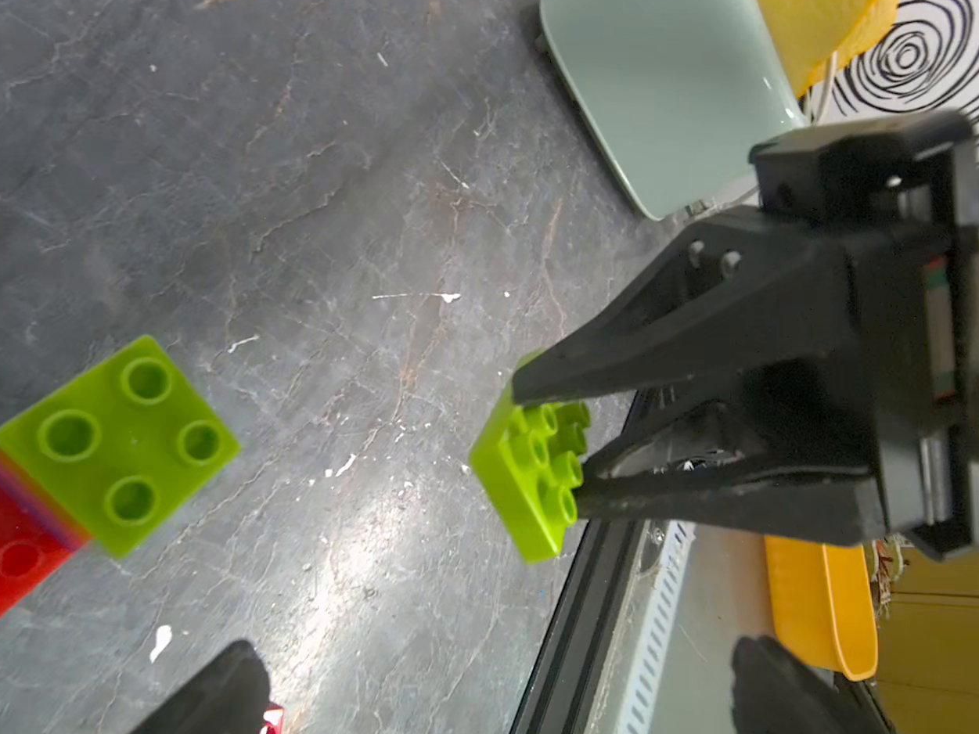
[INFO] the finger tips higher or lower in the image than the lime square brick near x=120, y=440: Lower.
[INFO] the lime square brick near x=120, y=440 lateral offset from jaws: 3.1 inches left.
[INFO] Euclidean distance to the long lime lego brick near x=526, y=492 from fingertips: 1.5 inches.
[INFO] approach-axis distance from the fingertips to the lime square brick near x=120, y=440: 1.1 inches.
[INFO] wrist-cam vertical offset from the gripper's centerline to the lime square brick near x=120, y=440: 1.0 inches up.
